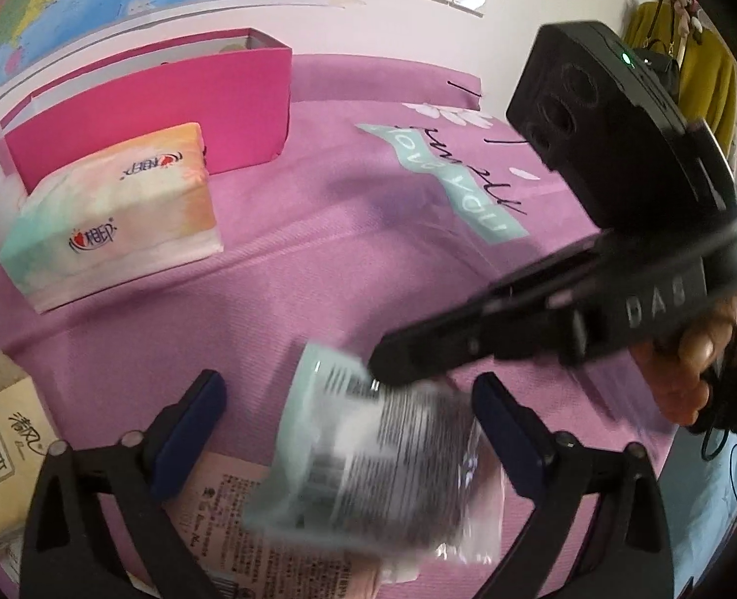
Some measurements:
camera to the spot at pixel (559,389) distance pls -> Roughly 0.131 m.
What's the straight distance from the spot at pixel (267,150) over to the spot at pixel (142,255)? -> Roughly 0.134 m.
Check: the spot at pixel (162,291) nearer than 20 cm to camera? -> Yes.
